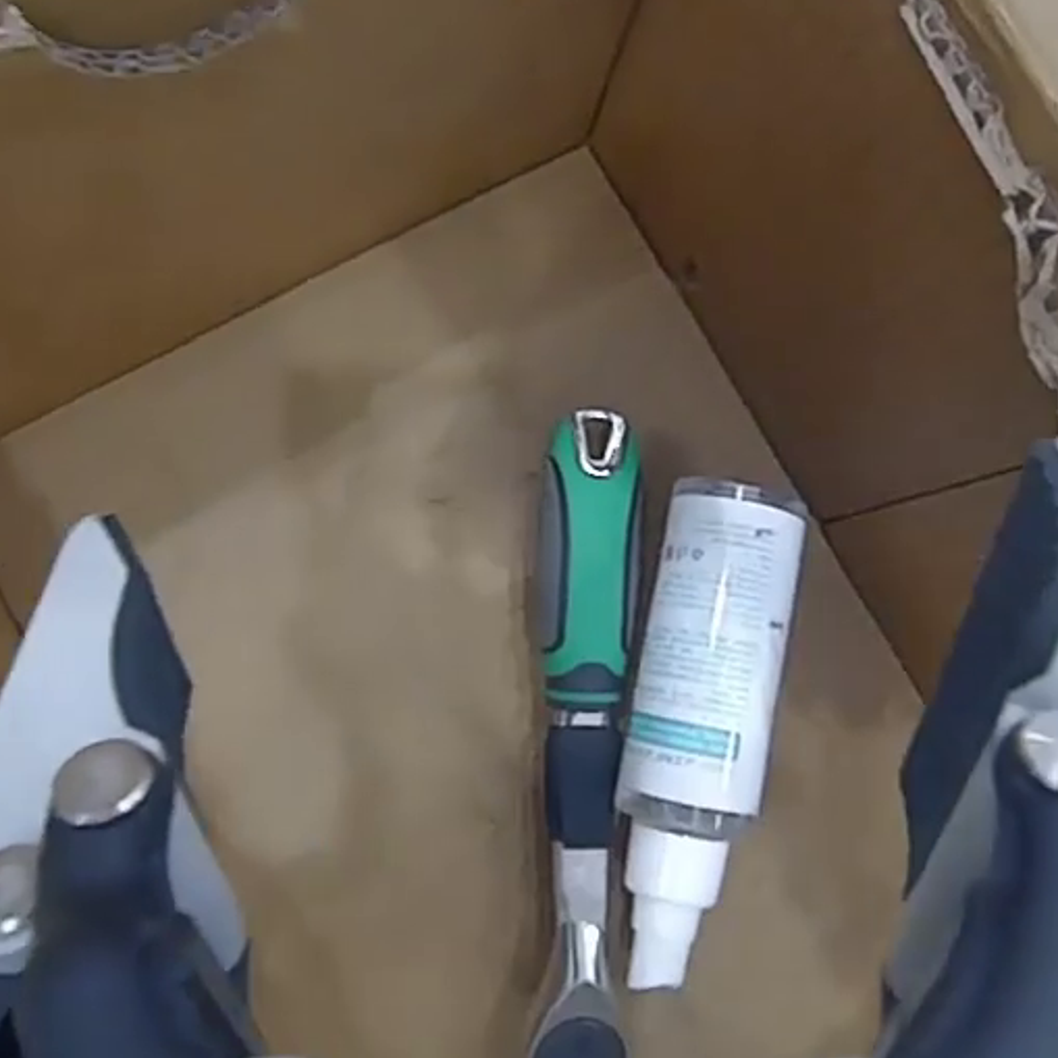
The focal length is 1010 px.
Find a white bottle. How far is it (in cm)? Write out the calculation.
Location: (728, 556)
Edge pixels: (652, 987), (742, 486)
Span in pixels = sqrt((742 - 652)**2 + (987 - 486)**2) = 509 px
Actual span ~ 13.5 cm
Distance = focal length * actual span / span in pixels = 1010 * 13.5 / 509 = 26.8 cm
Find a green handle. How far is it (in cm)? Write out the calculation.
Location: (589, 495)
Edge pixels: (582, 708), (594, 409)
Span in pixels = sqrt((594 - 582)**2 + (708 - 409)**2) = 299 px
Actual span ~ 8.4 cm
Distance = focal length * actual span / span in pixels = 1010 * 8.4 / 299 = 28.4 cm
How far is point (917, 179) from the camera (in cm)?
20.1
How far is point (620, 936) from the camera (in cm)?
28.6
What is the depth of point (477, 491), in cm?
30.7
